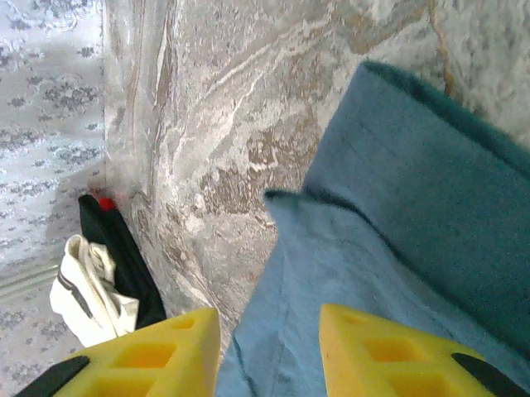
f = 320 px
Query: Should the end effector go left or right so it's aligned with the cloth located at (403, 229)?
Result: right
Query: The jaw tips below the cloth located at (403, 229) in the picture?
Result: yes
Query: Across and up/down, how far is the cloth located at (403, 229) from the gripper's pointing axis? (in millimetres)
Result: right 38, then up 25
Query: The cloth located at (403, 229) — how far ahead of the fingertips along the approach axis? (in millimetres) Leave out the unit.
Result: 10
